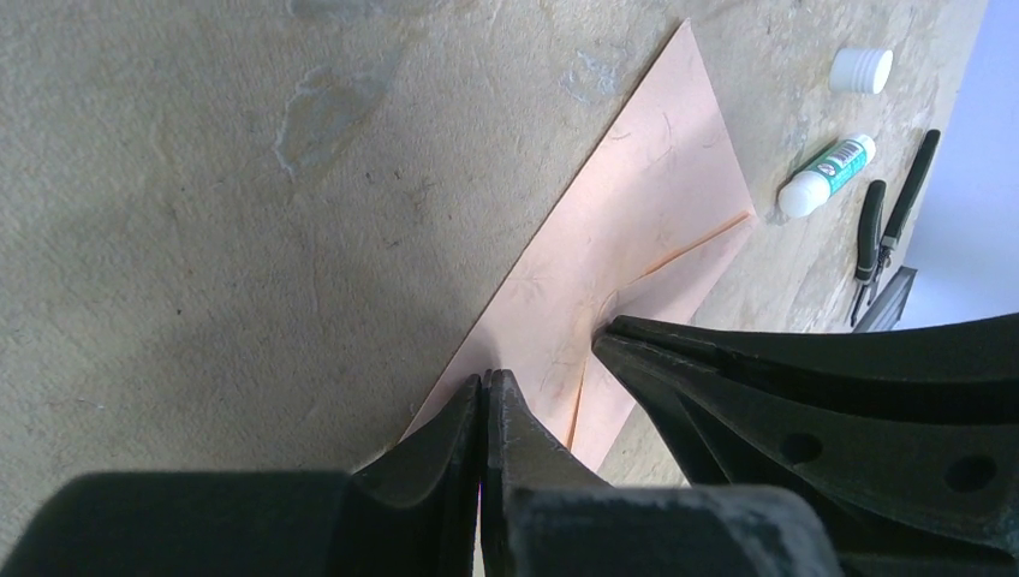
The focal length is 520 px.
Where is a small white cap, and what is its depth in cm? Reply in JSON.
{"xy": [860, 66], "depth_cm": 24.2}
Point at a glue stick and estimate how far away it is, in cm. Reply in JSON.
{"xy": [818, 180], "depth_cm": 25.0}
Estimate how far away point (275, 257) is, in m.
0.099
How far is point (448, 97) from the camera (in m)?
0.113
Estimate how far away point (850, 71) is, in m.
0.246
